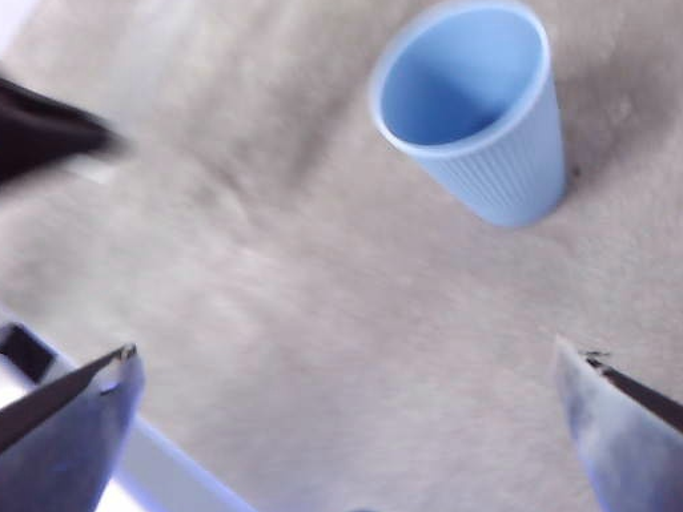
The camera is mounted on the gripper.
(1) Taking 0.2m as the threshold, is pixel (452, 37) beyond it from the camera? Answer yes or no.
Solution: yes
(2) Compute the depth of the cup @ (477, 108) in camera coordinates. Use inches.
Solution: 13.3in
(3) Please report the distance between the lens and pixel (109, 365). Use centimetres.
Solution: 11.6cm
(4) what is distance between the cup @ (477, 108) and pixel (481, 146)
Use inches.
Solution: 3.8in
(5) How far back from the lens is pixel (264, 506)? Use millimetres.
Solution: 350mm
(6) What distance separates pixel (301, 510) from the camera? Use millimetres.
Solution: 338mm
